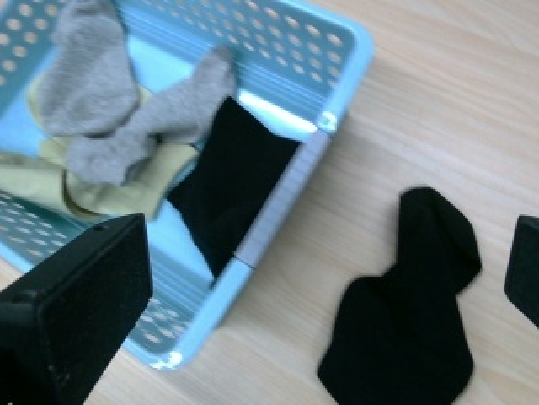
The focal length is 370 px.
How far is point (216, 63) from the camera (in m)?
0.282
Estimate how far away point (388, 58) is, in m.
0.289
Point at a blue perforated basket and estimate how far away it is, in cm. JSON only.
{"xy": [300, 48], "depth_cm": 24.5}
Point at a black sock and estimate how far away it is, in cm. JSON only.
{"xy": [219, 198], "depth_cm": 23.4}
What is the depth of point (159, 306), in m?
0.243
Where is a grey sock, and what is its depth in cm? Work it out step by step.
Location: (174, 115)
Edge pixels: (79, 177), (235, 76)
Apparent size = √((235 − 79)² + (177 − 76)²) = 186 px
True size ≈ 13.5 cm
Depth = focal length × true size / apparent size = 370 × 13.5 / 186 = 26.9 cm
